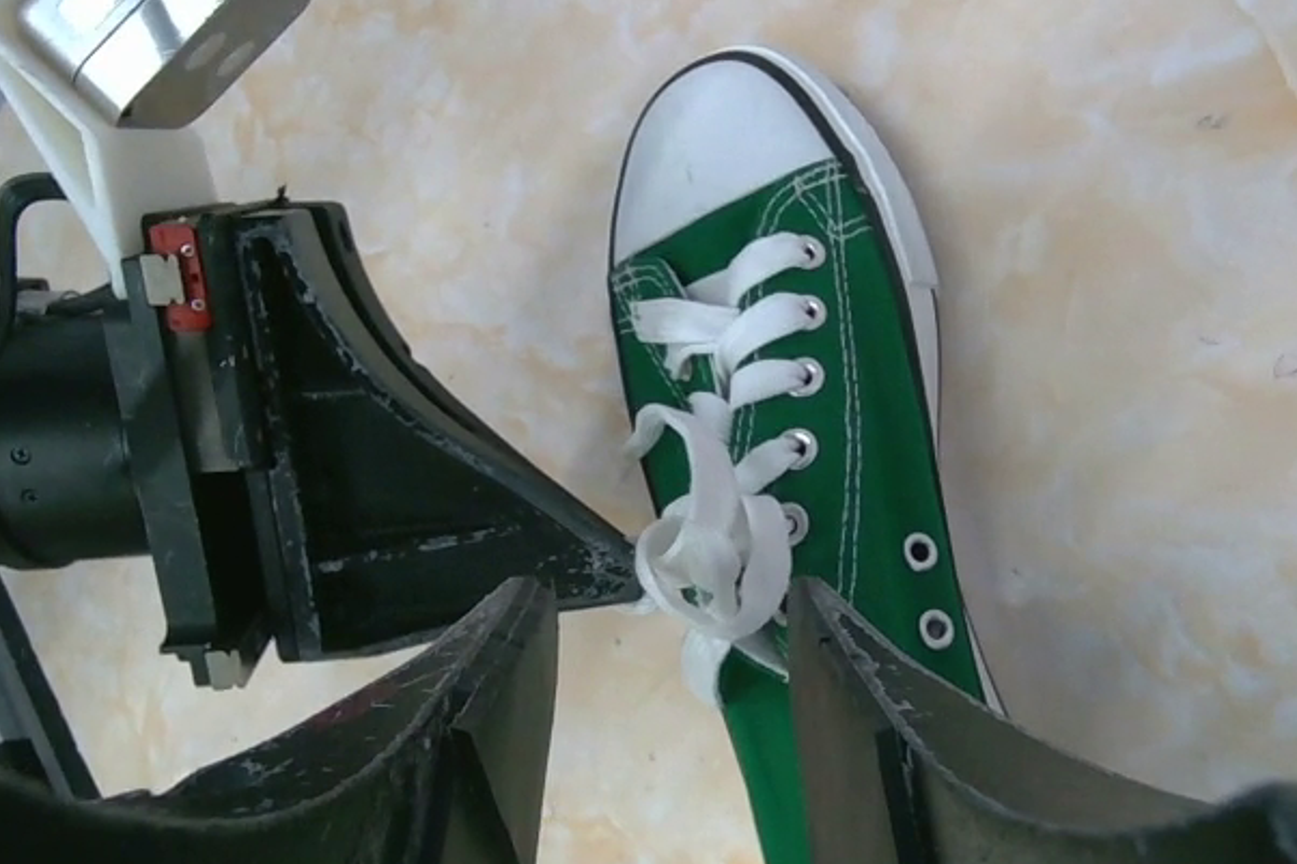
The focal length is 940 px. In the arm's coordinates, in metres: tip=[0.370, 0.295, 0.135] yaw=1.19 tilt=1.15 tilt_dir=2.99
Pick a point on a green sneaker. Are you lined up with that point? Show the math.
Green sneaker: pixel (774, 268)
Where the gripper would land, going straight down: (755, 612)
Error right in the image ≈ -0.003 m
Error up in the image ≈ 0.083 m
Image right, in the arm's axes = (cos(yaw), sin(yaw)) = (cos(1.19), sin(1.19)) = (0.372, 0.928)
Image up, in the arm's axes = (-sin(yaw), cos(yaw)) = (-0.928, 0.372)
Move = error right · image right + error up · image up = -0.003 · (0.372, 0.928) + 0.083 · (-0.928, 0.372) = (-0.078, 0.028) m
New position = tip + move = (0.370, 0.295) + (-0.078, 0.028) = (0.292, 0.323) m
Distance to move = √((-0.078)² + 0.028²) = 0.083 m
Lined up (within 0.02 m)? 0.083 ≥ 0.02, so no
